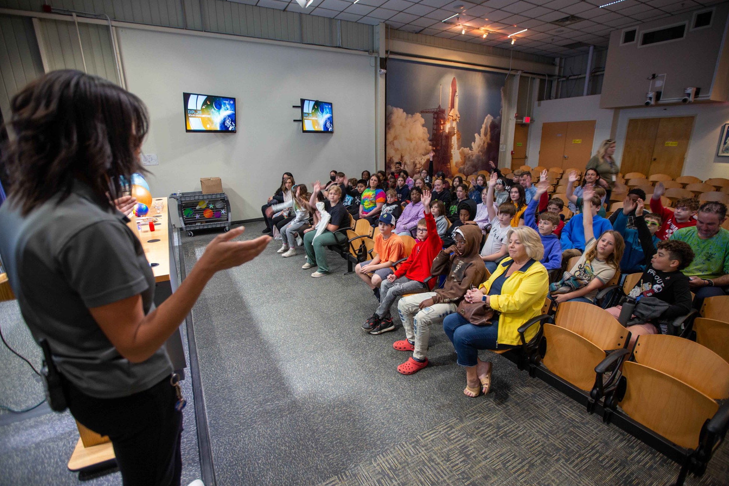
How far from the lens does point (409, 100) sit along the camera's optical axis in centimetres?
915

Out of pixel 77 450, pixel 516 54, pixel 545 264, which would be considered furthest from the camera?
pixel 516 54

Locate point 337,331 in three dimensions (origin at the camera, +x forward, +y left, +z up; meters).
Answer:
(3.35, 0.27, -0.85)

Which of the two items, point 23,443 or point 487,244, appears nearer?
point 23,443

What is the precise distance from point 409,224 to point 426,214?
1998 millimetres

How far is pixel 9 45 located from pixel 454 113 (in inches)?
367

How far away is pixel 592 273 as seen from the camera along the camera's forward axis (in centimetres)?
283

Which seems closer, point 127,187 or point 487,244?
point 127,187

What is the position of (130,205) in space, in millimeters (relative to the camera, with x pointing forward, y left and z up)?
(1981, 1333, 215)

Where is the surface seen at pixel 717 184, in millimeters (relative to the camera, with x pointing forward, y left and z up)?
(7000, -7159, 1179)

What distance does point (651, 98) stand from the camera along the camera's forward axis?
8188mm

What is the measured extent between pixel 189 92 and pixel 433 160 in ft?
20.6

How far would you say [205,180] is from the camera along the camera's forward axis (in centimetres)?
684

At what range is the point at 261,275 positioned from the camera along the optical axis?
473 centimetres

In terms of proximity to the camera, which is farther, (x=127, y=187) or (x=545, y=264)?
(x=545, y=264)

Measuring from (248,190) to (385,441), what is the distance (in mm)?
6484

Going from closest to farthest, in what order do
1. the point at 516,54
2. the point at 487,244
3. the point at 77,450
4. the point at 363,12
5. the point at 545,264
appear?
the point at 77,450
the point at 545,264
the point at 487,244
the point at 363,12
the point at 516,54

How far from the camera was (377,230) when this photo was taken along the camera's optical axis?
13.6ft

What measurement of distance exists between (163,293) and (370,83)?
754cm

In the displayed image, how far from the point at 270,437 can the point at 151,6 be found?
283 inches

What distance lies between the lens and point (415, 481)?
1.85m

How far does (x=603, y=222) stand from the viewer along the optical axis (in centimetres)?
355
